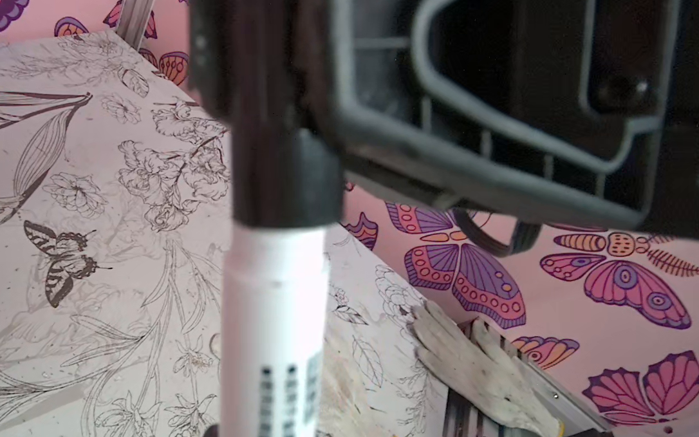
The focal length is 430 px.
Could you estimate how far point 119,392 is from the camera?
1.054 ft

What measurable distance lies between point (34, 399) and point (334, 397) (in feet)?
0.89

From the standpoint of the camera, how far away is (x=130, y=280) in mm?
389

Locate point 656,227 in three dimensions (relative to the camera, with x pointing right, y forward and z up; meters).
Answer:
(0.056, 0.097, -0.001)

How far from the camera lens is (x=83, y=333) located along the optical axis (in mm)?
330

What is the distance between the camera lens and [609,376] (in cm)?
72.2

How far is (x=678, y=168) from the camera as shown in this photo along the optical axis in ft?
0.31

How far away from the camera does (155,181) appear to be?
1.625ft

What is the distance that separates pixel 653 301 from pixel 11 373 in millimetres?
733

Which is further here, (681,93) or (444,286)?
(444,286)

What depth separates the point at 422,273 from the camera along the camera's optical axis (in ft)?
2.40

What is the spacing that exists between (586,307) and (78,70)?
77.1 cm

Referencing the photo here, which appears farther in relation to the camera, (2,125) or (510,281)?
(510,281)

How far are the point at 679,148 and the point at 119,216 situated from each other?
1.491ft

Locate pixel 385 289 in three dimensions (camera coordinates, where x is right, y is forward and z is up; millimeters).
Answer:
(43, 641, -94)

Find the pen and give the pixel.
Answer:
(273, 350)

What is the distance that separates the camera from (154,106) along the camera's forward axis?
0.59 meters

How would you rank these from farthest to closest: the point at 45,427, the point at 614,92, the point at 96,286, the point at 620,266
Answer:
the point at 620,266 → the point at 96,286 → the point at 45,427 → the point at 614,92
